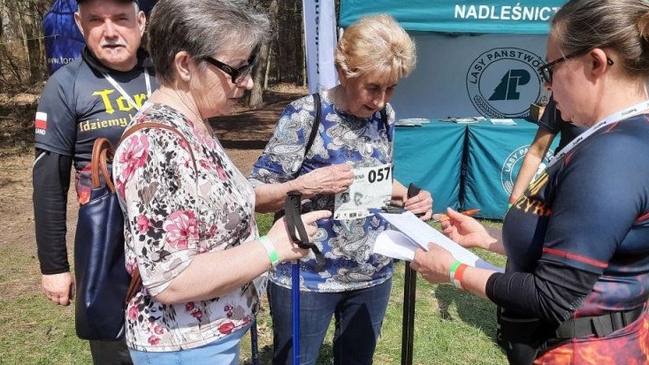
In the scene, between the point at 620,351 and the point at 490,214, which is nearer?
the point at 620,351

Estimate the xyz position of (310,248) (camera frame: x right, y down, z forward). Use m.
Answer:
(-0.04, 0.18, 1.44)

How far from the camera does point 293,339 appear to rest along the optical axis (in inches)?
73.6

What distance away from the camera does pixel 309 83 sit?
15.5 feet

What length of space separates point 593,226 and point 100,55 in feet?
6.36

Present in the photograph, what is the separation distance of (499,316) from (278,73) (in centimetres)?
2389

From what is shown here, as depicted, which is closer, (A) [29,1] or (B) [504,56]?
(B) [504,56]

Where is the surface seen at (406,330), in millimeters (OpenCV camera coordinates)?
(340, 619, 2201)

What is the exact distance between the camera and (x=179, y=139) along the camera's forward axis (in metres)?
1.24

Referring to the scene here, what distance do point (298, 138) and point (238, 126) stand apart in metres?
11.4

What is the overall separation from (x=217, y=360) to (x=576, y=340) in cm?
91

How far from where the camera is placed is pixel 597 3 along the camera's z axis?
4.05 feet

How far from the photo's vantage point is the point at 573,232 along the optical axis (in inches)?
44.7

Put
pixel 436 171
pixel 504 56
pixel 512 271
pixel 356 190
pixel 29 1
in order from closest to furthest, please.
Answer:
pixel 512 271 < pixel 356 190 < pixel 436 171 < pixel 504 56 < pixel 29 1

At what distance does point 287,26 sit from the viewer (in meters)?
22.7

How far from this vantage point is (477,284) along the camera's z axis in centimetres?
136

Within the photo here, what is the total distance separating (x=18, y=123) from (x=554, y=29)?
1307cm

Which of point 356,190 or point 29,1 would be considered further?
point 29,1

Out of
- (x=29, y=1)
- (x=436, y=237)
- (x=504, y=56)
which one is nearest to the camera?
(x=436, y=237)

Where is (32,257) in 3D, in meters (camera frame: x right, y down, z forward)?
(-2.83, 0.73, 5.18)

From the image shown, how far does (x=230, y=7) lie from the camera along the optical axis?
134 centimetres

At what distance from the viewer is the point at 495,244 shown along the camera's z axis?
6.05 ft

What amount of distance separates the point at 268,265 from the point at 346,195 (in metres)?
0.75
